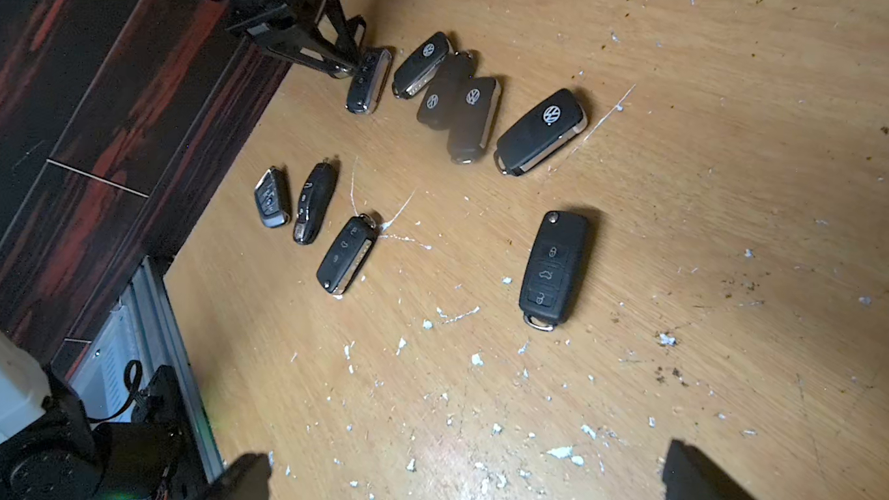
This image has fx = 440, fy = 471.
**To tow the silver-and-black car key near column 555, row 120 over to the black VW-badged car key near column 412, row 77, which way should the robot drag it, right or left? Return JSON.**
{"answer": "left"}

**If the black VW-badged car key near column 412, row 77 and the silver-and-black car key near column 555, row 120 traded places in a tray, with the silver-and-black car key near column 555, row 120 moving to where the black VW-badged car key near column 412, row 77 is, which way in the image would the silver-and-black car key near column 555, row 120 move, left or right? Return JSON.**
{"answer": "left"}

